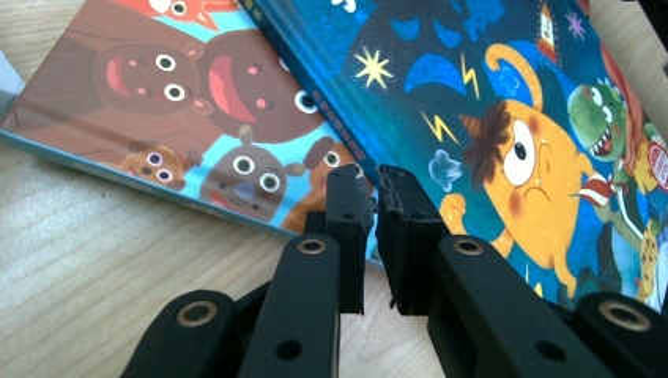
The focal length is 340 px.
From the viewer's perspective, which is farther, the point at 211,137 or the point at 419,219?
the point at 211,137

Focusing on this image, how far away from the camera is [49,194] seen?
9.8 centimetres

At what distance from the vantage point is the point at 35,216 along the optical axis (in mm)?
96

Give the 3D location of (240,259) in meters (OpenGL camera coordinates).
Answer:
(-0.032, -0.024, -0.118)

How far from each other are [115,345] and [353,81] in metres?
0.107

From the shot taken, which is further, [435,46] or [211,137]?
[435,46]

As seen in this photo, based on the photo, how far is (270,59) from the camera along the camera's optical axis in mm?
119

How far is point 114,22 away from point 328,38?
63 mm

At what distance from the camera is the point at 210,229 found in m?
0.116

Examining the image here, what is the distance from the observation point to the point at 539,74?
0.186 meters

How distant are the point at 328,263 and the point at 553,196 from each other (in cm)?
15.2

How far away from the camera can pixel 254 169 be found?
0.107m

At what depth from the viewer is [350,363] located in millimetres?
127

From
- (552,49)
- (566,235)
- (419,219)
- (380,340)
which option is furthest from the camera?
(552,49)

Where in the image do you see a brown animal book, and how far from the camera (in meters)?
[196,101], 0.104 meters

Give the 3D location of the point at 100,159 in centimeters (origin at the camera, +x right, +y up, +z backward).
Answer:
(-6.1, 0.8, -8.9)

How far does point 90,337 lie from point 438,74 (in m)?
0.151

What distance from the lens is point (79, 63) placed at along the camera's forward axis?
0.301 feet
